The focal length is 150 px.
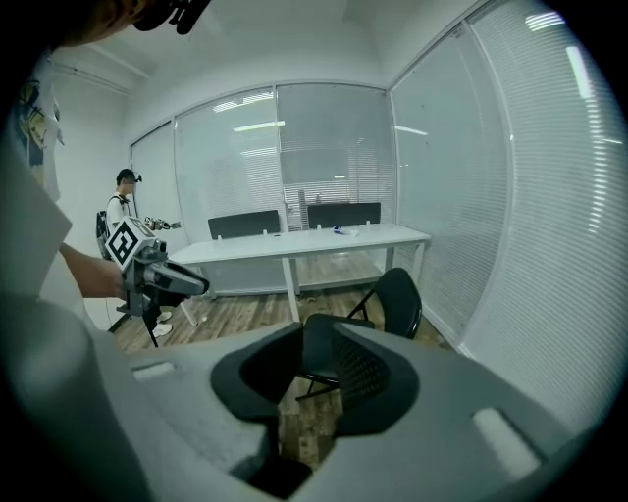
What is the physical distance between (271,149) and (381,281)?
1.513m

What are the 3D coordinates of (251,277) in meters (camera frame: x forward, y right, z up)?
(1.702, -0.792, -0.315)

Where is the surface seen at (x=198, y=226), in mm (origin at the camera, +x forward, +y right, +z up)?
(1429, -1359, 290)

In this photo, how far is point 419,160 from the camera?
1.058m

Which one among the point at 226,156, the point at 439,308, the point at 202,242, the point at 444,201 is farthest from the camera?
the point at 202,242

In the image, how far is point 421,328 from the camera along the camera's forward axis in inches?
41.47

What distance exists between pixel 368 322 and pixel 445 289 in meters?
0.777

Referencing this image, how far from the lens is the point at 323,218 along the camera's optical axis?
1507mm

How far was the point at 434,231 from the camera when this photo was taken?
3.494ft

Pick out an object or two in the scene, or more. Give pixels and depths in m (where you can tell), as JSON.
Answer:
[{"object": "chair", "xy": [392, 308], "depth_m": 0.482}, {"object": "person", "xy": [122, 212]}]

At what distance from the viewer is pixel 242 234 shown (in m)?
1.487

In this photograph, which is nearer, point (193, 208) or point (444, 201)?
point (444, 201)

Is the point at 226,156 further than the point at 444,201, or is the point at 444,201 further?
the point at 226,156

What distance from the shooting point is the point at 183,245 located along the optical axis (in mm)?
1478

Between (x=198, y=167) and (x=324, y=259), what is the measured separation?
5.830 feet

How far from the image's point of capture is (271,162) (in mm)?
1309

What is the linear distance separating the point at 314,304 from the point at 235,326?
85.3 centimetres

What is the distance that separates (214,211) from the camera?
55.10 inches
